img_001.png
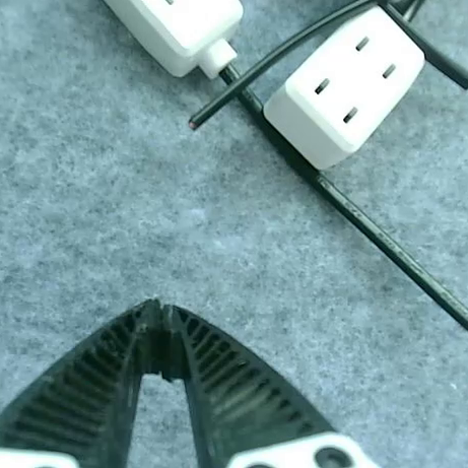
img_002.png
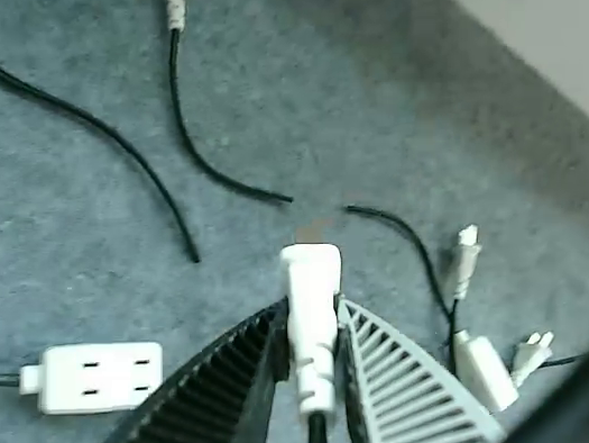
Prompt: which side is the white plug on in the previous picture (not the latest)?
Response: right

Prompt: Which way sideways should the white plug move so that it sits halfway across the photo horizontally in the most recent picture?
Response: right

